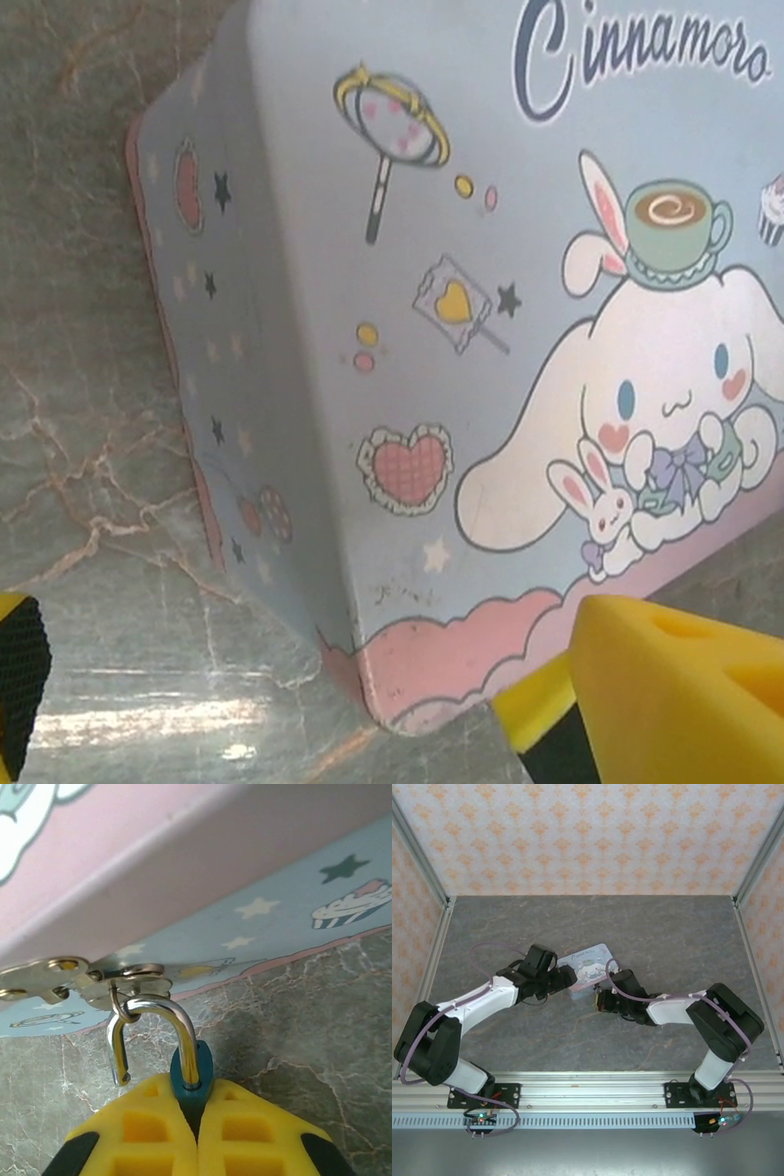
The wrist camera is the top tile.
(1) How far is the cartoon lid seen at x=475, y=312 from where the fingertips are? Measure in centimetres.
Solution: Approximately 5.8cm.
